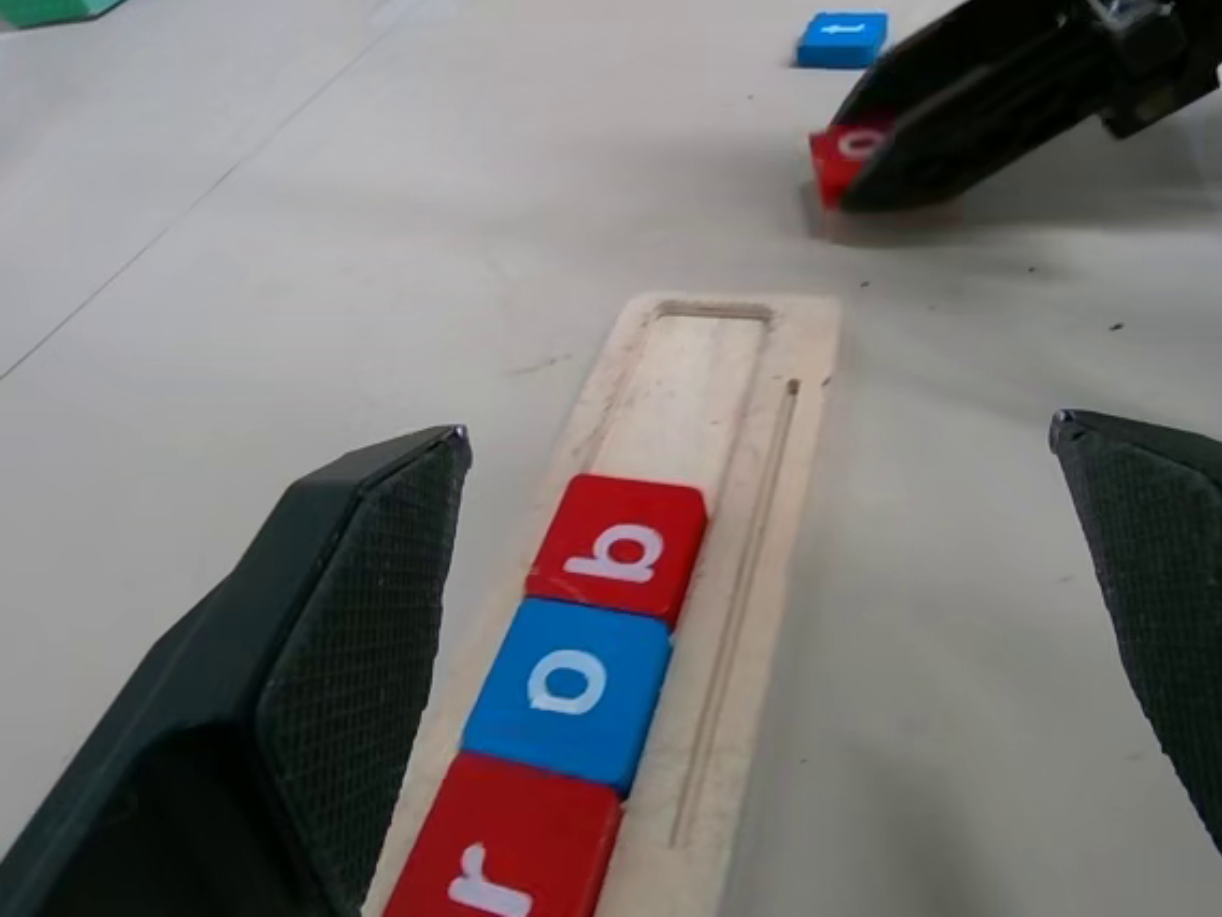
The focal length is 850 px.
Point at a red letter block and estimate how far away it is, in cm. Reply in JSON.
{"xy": [624, 539], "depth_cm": 17.1}
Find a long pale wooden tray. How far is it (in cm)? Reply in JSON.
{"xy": [704, 390], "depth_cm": 21.0}
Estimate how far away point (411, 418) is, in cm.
22.1
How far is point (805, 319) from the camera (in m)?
0.22
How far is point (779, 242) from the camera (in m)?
0.25
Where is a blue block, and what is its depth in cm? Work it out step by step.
Location: (571, 689)
Opposite edges: (544, 770), (592, 607)
Apparent size = √((592 − 544)² + (770 − 607)²) = 170 px
Actual size ≈ 3.0 cm
Depth = focal length × actual size ÷ apparent size = 850 × 3.0 ÷ 170 = 15.0 cm
